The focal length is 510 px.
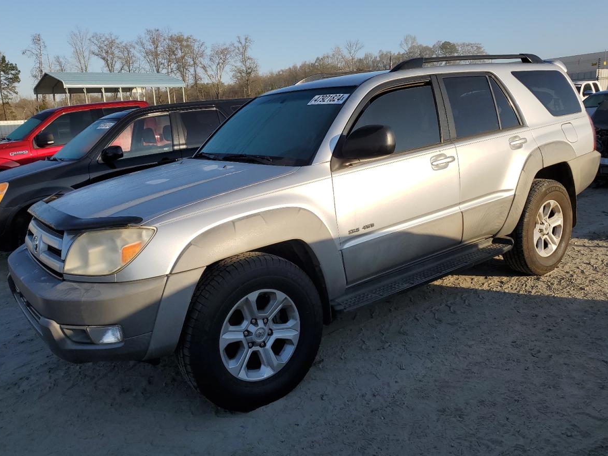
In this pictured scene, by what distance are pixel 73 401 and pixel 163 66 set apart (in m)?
49.5

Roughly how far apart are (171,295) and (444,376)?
1793 millimetres

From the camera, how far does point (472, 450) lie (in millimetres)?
2527

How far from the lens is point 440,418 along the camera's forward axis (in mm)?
2805

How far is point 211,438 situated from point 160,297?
2.78 ft

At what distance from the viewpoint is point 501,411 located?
9.24 ft

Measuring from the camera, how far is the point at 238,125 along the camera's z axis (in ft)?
14.1

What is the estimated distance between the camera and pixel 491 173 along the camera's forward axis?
414 cm

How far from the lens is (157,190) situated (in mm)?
3144

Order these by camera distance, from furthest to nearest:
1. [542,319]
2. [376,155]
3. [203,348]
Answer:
[542,319]
[376,155]
[203,348]

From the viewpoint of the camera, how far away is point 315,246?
317 cm

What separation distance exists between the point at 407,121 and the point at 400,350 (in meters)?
1.69

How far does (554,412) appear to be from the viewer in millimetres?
2765

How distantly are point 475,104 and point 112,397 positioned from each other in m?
3.55

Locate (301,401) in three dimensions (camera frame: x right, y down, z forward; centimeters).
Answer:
(-1, 105, 307)

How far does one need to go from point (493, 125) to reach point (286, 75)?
51692 millimetres

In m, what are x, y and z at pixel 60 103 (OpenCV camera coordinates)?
(-18.29, -9.35, 38.11)

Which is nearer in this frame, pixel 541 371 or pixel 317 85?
pixel 541 371

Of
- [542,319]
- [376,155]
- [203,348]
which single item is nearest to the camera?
[203,348]

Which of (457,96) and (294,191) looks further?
(457,96)

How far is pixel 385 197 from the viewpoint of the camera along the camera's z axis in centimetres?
349

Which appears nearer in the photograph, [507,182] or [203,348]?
[203,348]

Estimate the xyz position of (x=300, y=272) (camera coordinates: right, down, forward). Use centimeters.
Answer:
(-2, 27, 308)
